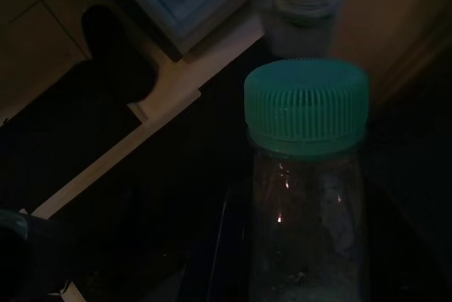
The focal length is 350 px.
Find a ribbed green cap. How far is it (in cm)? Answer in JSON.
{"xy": [307, 105], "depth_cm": 6.7}
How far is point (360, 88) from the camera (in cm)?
7.1
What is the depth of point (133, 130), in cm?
66.1
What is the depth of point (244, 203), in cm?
8.5
